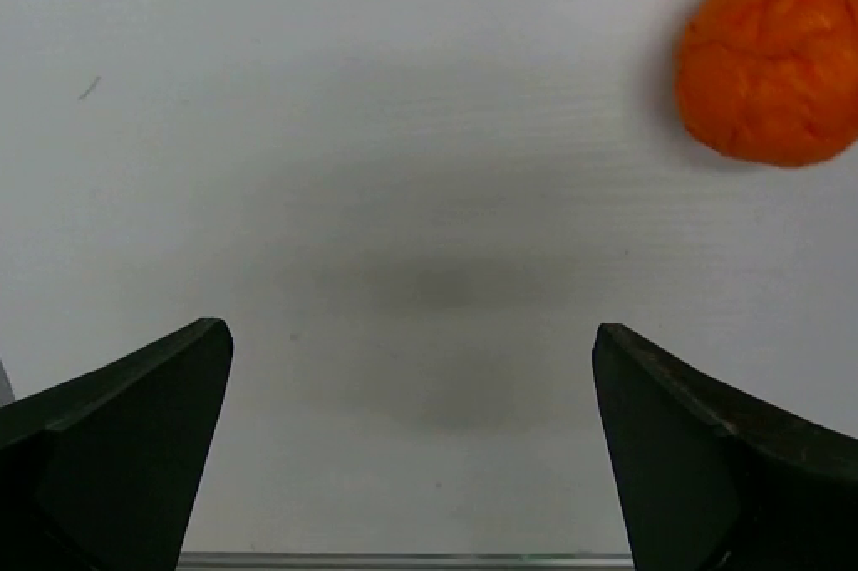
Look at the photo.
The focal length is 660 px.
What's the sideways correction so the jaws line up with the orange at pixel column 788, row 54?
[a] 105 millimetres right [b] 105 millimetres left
[a]
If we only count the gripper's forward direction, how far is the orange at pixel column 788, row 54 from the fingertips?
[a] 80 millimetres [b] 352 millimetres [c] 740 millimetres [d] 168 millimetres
[a]
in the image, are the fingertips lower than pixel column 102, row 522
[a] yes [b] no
[b]
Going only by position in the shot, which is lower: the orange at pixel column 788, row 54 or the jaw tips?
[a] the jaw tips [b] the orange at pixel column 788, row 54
[a]
